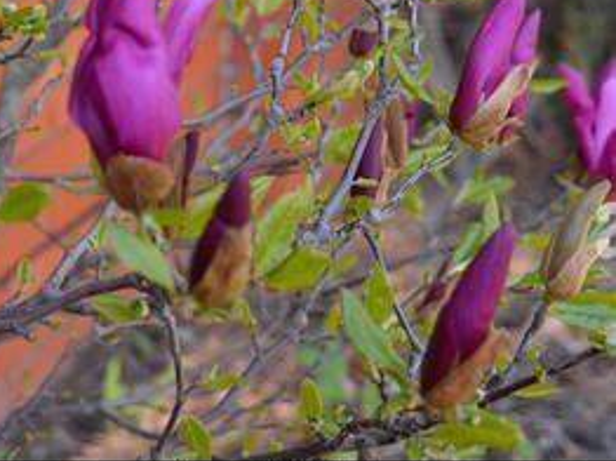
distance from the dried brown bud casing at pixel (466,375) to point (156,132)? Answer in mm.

117 millimetres

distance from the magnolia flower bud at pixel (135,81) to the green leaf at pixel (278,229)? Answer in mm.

128 millimetres

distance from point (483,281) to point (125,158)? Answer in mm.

107 millimetres

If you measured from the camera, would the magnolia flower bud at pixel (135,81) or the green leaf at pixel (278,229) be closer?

The magnolia flower bud

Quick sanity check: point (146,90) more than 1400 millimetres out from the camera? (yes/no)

No

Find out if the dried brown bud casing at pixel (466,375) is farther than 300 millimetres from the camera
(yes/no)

Yes

